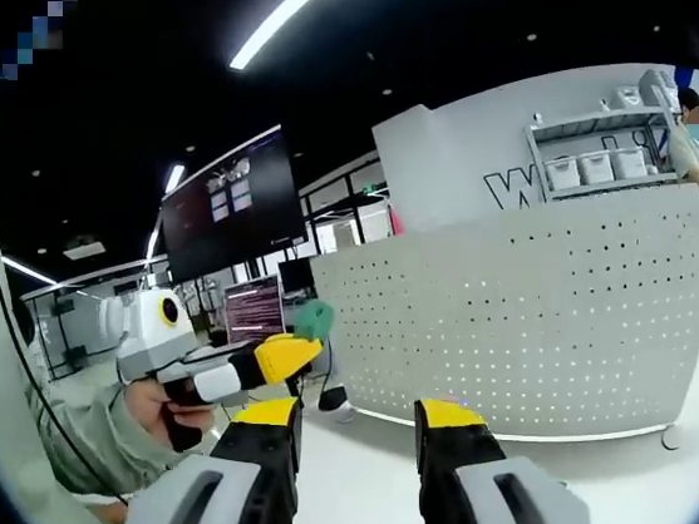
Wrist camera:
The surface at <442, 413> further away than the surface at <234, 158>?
No

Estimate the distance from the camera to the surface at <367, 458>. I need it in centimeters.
38.2

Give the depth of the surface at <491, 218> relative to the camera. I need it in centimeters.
30.4

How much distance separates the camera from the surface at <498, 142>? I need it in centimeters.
223.3

